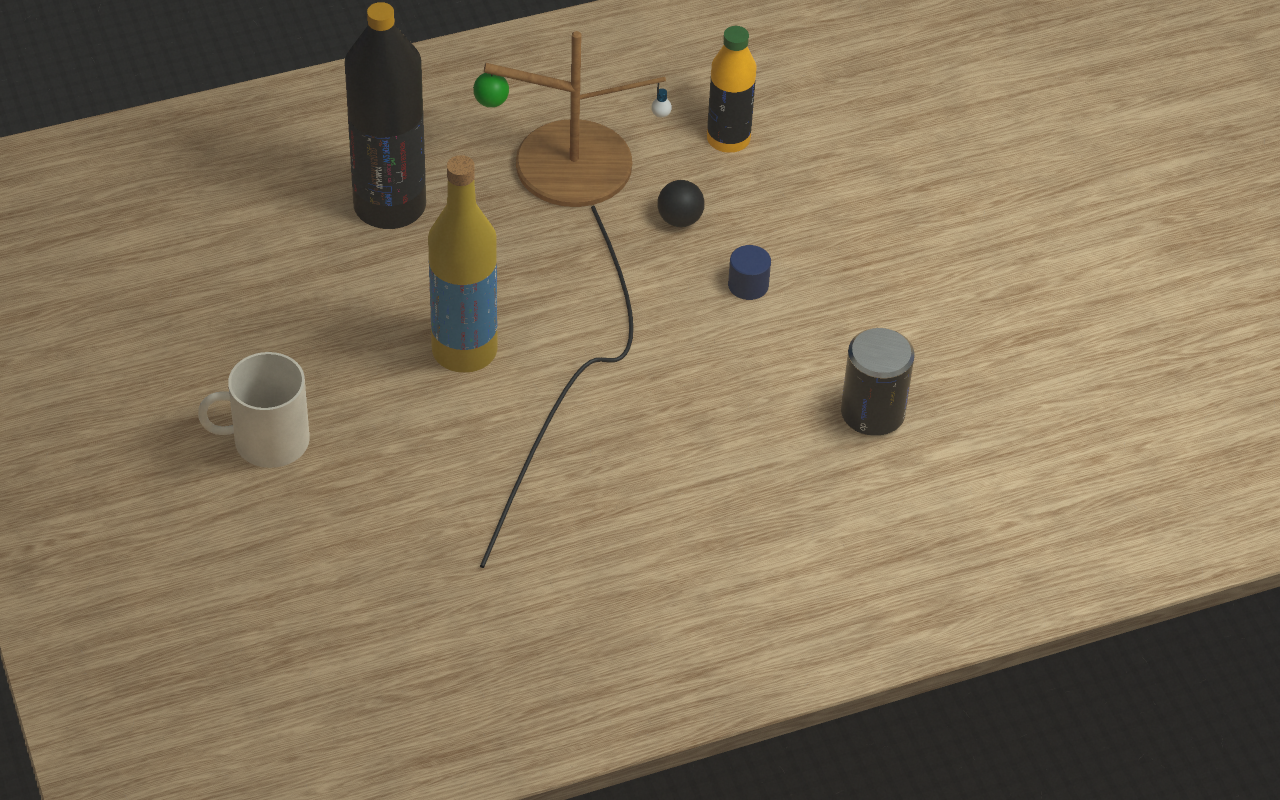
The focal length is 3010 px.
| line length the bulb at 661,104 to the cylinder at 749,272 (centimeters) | 24 |
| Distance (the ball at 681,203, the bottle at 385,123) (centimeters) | 37 |
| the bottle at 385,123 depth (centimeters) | 346 |
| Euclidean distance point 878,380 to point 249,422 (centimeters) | 70 |
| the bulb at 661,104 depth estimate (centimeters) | 358 |
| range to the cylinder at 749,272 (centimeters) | 351 |
